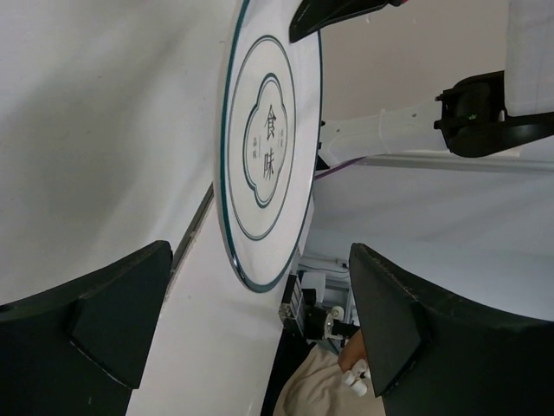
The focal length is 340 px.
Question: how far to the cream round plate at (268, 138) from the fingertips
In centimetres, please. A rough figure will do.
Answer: about 8 centimeters

